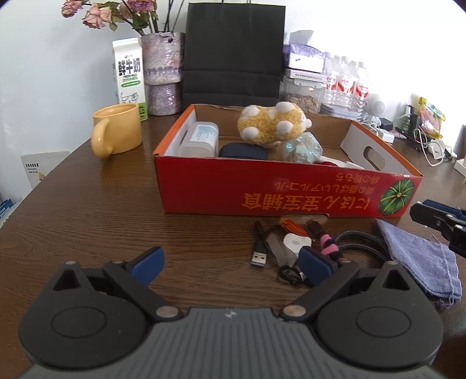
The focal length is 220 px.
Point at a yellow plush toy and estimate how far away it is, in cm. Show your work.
Location: (271, 124)
Endpoints: (272, 106), (276, 142)
Span in pixels = sqrt((276 - 272)**2 + (142 - 106)**2) = 36 px
Real span ~ 5.2 cm
Depth = focal length * real span / span in pixels = 220 * 5.2 / 36 = 31.8 cm
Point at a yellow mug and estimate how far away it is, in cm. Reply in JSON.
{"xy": [118, 133], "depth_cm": 33.7}
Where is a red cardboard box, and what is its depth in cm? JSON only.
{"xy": [291, 192], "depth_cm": 21.5}
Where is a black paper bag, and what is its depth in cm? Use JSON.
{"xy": [234, 49], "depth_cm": 46.2}
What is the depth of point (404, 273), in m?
0.068
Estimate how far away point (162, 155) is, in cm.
20.5
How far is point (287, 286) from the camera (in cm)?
16.8
